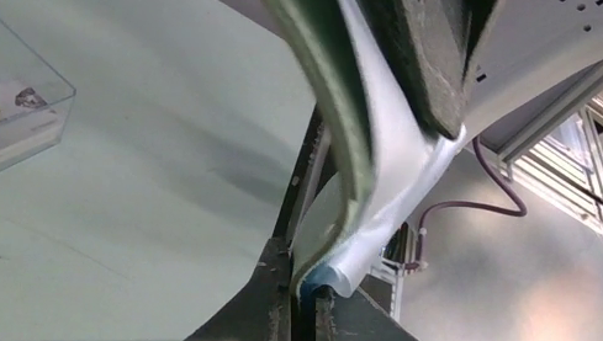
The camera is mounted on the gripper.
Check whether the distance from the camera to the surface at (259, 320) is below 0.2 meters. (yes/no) yes
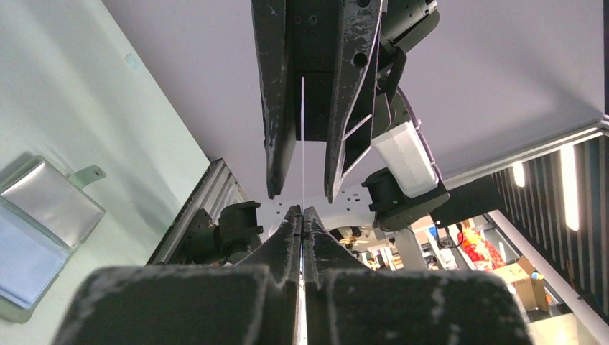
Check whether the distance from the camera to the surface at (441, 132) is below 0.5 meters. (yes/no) no
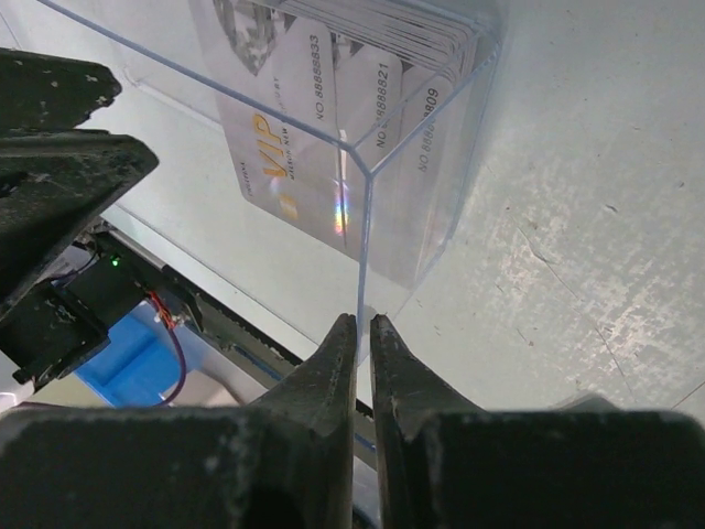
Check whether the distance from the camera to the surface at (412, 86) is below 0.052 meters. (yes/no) no
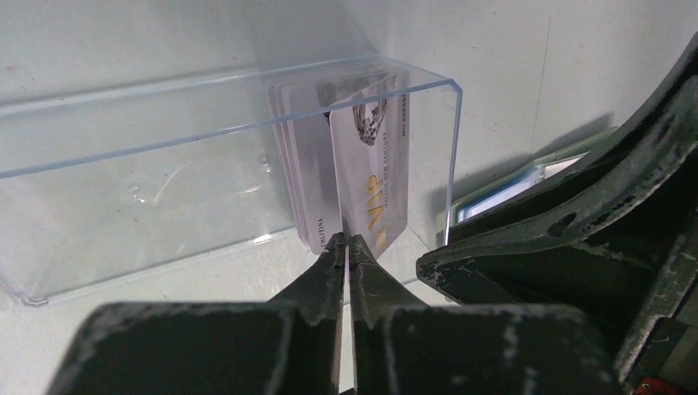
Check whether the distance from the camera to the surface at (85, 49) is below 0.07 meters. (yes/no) no
